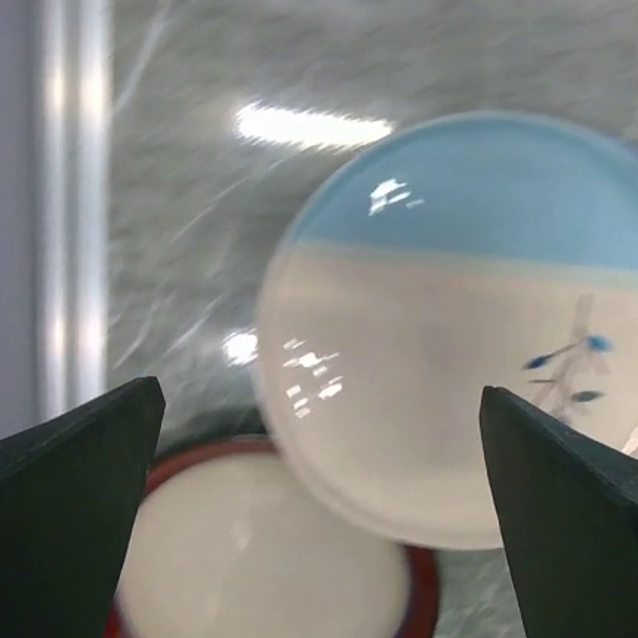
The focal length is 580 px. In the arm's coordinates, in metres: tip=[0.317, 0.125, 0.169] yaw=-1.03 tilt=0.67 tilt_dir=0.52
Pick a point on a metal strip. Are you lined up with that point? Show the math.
Metal strip: pixel (71, 190)
Where the gripper would land if it went straight down: (328, 311)
Error right in the picture ≈ -0.134 m
Error up in the picture ≈ 0.054 m
Picture right, in the arm's axes = (cos(yaw), sin(yaw)) = (cos(-1.03), sin(-1.03)) = (0.515, -0.857)
Picture up, in the arm's axes = (-sin(yaw), cos(yaw)) = (0.857, 0.515)
Move = error right × picture right + error up × picture up = -0.134 × (0.515, -0.857) + 0.054 × (0.857, 0.515) = (-0.023, 0.143) m
Target = tip + move = (0.317, 0.125) + (-0.023, 0.143) = (0.294, 0.268) m
Distance to move = √((-0.023)² + 0.143²) = 0.145 m
Lined up (within 0.02 m)? 0.145 ≥ 0.02, so no
